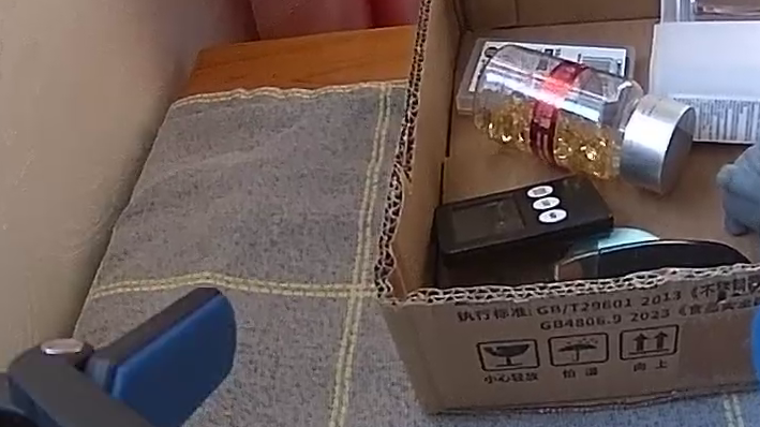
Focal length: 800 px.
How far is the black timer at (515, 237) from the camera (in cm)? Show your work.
Actual size ≈ 7.0 cm
Edge pixels: (436, 256), (611, 215)
Apparent size = √((611 - 436)² + (256 - 215)²) = 180 px
Distance = focal length · actual size / apparent size = 800 · 7.0 / 180 = 31.1 cm
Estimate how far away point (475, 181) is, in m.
0.365
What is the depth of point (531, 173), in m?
0.363
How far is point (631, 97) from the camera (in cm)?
33.4
